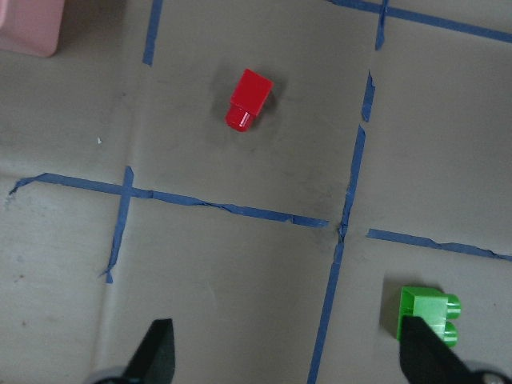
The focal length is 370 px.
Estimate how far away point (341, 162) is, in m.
0.41
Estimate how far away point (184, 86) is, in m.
0.39
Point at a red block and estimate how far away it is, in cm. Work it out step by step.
Pixel: (251, 92)
Edges: (233, 128), (260, 75)
Size in the image = √((260 - 233)² + (128 - 75)²) = 59 px
Actual size ≈ 5.8 cm
Depth = focal length × actual size / size in the image = 370 × 5.8 / 59 = 36.4 cm
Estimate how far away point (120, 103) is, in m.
0.39
